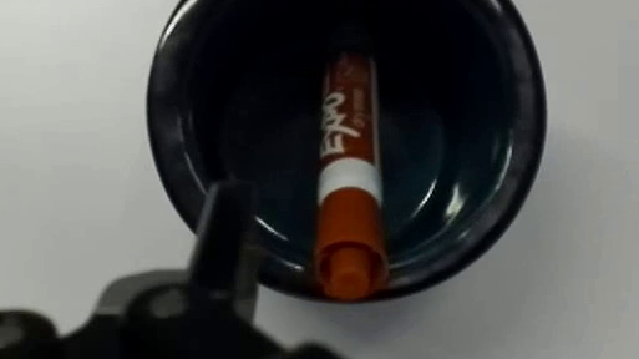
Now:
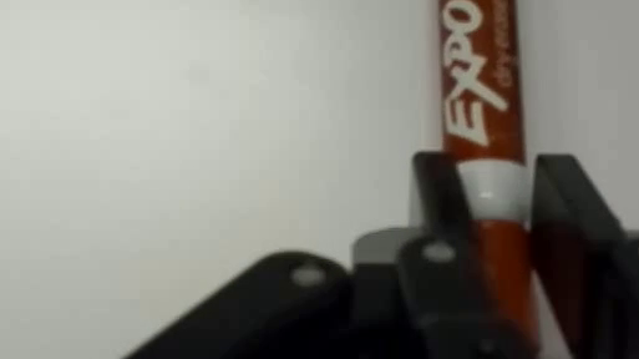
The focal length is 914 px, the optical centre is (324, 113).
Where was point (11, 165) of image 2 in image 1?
out of view
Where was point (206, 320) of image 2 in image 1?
on the gripper
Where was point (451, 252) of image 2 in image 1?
on the gripper
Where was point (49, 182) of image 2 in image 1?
out of view
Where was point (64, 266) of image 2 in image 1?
out of view
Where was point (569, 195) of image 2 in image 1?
on the gripper
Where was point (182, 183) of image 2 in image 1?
out of view
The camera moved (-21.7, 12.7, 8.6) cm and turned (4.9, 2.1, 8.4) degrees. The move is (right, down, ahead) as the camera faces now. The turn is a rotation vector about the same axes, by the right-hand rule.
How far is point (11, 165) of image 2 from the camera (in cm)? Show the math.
Same point in image 1: out of view, so can't triangulate
Depth ≈ 19.6 cm
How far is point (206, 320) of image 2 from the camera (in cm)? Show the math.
Same point in image 1: it moves with the camera, so can't triangulate
Depth ≈ 11.1 cm
